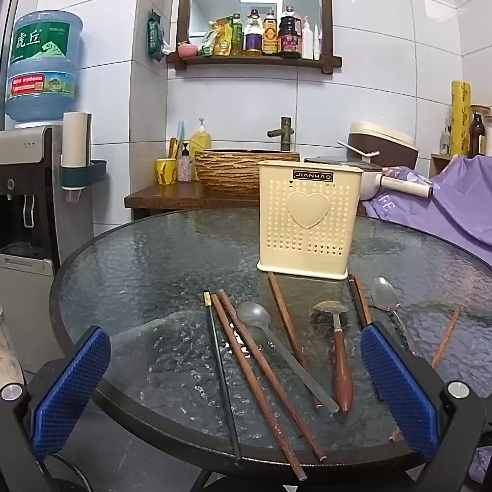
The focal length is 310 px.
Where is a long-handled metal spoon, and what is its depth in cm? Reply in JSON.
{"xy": [255, 315], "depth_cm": 32.0}
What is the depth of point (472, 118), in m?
1.04
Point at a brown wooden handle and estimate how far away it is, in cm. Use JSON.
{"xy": [343, 382], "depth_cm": 22.2}
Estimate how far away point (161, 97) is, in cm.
126.8
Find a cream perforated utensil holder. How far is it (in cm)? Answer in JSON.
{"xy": [308, 202], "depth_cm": 41.1}
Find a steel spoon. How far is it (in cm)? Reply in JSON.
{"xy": [385, 299], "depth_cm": 35.1}
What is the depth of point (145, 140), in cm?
116.4
